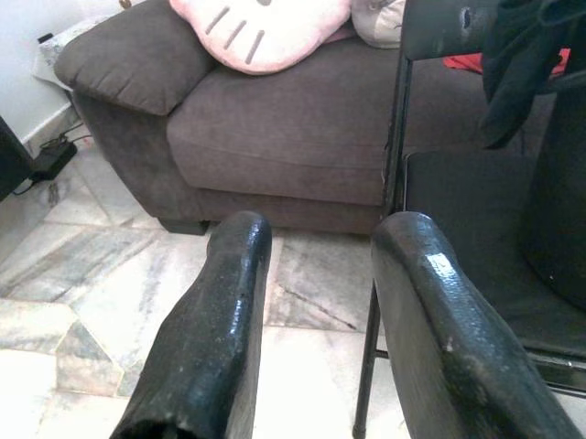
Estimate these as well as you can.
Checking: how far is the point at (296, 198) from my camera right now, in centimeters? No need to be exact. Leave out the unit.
82

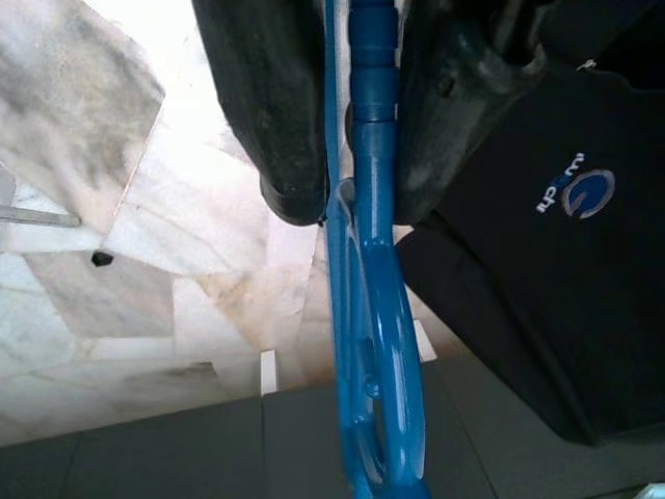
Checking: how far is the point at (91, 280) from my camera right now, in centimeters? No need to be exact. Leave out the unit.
93

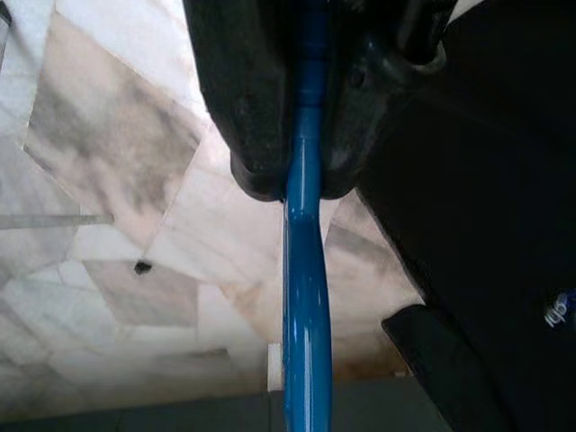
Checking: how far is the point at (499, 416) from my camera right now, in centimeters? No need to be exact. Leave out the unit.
29

